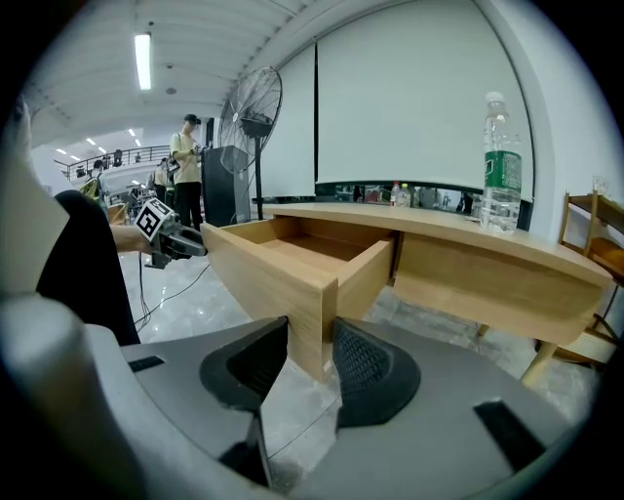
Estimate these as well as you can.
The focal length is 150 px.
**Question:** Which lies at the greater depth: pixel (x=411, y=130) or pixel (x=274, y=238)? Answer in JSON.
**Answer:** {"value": "pixel (x=411, y=130)"}

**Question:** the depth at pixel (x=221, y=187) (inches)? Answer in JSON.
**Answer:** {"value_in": 51.4}

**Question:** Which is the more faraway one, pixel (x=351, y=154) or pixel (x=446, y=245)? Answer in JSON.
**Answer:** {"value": "pixel (x=351, y=154)"}

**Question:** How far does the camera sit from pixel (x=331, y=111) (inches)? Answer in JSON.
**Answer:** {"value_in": 41.8}

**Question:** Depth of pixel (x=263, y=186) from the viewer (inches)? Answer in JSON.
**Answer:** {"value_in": 83.1}

